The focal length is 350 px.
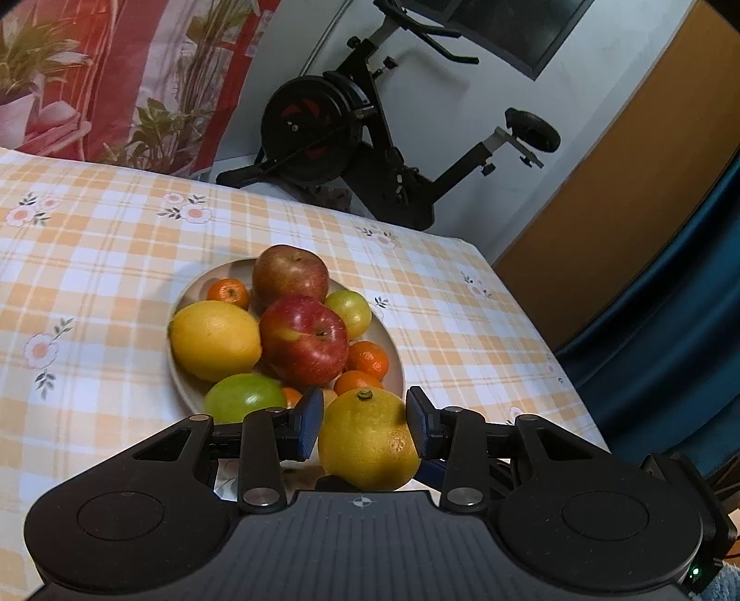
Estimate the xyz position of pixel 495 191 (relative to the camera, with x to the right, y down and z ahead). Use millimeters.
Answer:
(556, -511, 1310)

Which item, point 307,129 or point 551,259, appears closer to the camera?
point 551,259

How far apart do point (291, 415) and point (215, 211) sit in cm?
33.2

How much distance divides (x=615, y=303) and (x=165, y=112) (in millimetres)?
1219

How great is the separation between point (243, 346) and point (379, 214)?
1162mm

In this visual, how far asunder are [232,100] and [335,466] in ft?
3.25

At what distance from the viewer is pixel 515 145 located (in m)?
0.97

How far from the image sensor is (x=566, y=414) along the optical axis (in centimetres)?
43.2

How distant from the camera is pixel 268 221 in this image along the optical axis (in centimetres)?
40.2

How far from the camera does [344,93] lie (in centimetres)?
109.9

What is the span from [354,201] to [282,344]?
135.8cm

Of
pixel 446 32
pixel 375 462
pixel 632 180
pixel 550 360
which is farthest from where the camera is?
pixel 446 32

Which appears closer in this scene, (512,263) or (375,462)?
(375,462)

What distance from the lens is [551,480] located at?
0.196 feet

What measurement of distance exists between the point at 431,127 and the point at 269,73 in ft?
2.44

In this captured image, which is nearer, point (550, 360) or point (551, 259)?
point (550, 360)

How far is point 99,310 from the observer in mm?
217

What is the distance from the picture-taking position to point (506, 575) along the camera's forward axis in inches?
1.53

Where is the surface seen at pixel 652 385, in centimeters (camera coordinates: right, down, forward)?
(59.0, 14.7, 50.5)

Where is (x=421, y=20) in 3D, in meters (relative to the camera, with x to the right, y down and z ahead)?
(0.258, -1.273, 1.084)

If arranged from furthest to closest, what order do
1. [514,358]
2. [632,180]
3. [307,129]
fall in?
[307,129] > [632,180] > [514,358]

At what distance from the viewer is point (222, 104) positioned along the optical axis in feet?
2.50

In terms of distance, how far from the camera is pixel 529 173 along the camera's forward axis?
121.0 centimetres
